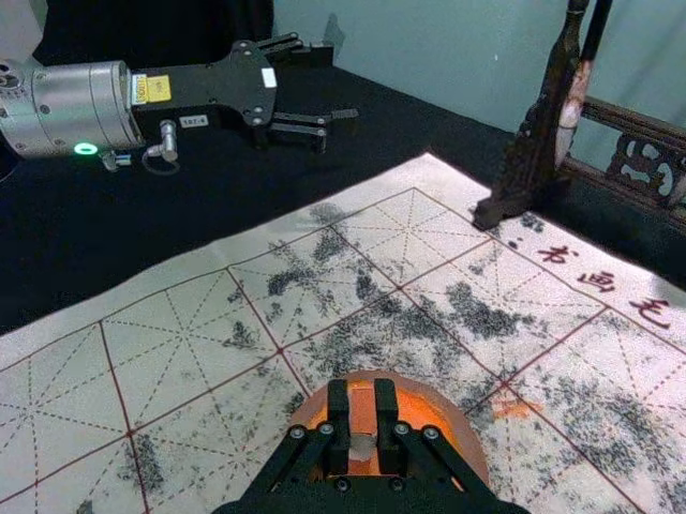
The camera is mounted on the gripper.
Looking through the camera, the spot at pixel [381, 116] is about 53.9 centimetres away.
The range from the camera to the spot at pixel [565, 402] is 23.2 centimetres.
From where the picture was taken, the spot at pixel [321, 447] is about 13.7 centimetres away.
The camera depth at the spot at pixel [652, 208] is 26.6 centimetres.
The image puts the spot at pixel [177, 191] at a depth of 43.6 centimetres.
From the lens, the spot at pixel [236, 450] is about 23.0 centimetres away.
The actual distance between the spot at pixel [381, 116] and the spot at pixel [177, 191] is close to 26.8 centimetres.
